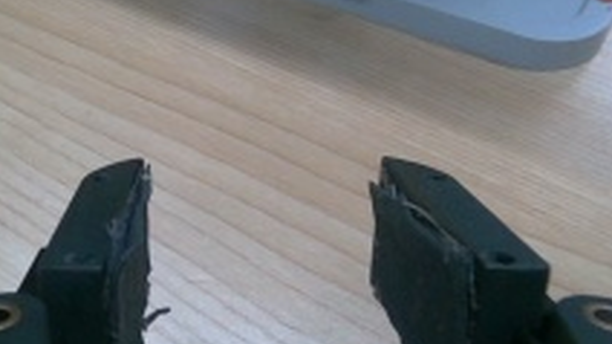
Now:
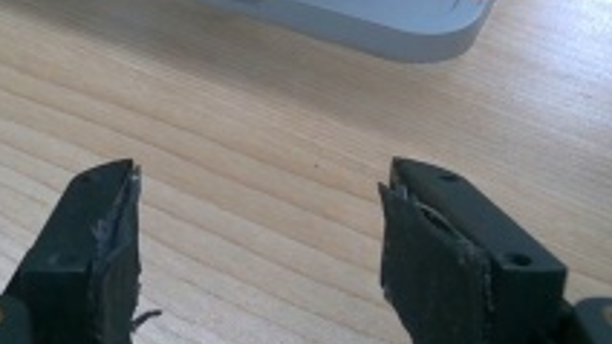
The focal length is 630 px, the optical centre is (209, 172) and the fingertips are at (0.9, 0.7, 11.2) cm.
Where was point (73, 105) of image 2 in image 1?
[176, 101]
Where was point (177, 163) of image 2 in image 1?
[283, 166]
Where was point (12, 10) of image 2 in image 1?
[115, 2]
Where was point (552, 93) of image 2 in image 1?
out of view
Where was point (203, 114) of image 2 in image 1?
[308, 116]
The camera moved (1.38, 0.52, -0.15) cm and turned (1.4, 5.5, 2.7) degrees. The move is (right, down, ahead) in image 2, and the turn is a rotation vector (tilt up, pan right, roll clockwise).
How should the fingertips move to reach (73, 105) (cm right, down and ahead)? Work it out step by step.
Same point in image 1: (176, 101)
Lens distortion: small
Corrected for the turn = (176, 101) rotated by (-1.4, -5.5, -2.7) degrees = (112, 119)
Parallax in x = 112 − 73 = 39 px
Pixels from centre = 112 − 209 = -97 px
Depth = (focal length × move right − pixels from centre × move ahead) ÷ parallax = (630 × 1.38 − (-97) × (-0.15)) ÷ 39 = (869.4 − 14.55) ÷ 39 = 854.85 ÷ 39 = 21.9 cm
Right of the camera = (x − centre x) × depth ÷ focal length = (73 − 209) × 21.9 ÷ 630 = -4.7 cm
Down from the camera = (y − centre y) × depth ÷ focal length = (105 − 172) × 21.9 ÷ 630 = -2.3 cm
Offset = (right, down, depth) − fingertips = (-4.7, -2.3, 21.9) − (0.9, 0.7, 11.2) = (-5.6, -3.0, 10.7) cm
Would closing now pinch that exact spot? no
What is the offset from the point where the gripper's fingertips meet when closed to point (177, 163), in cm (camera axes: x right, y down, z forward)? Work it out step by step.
Same point in image 1: (283, 166)
Lens distortion: small
Corrected for the turn = (283, 166) rotated by (-1.4, -5.5, -2.7) degrees = (222, 179)
Parallax in x = 222 − 177 = 45 px
Pixels from centre = 222 − 209 = 13 px
Depth = (focal length × move right − pixels from centre × move ahead) ÷ parallax = (630 × 1.38 − 13 × (-0.15)) ÷ 45 = (869.4 − (-1.95)) ÷ 45 = 871.35 ÷ 45 = 19.4 cm
Right of the camera = (x − centre x) × depth ÷ focal length = (177 − 209) × 19.4 ÷ 630 = -1.0 cm
Down from the camera = (y − centre y) × depth ÷ focal length = (163 − 172) × 19.4 ÷ 630 = -0.3 cm
Offset = (right, down, depth) − fingertips = (-1.0, -0.3, 19.4) − (0.9, 0.7, 11.2) = (-1.9, -1.0, 8.2) cm
Would closing now pinch that exact spot? no
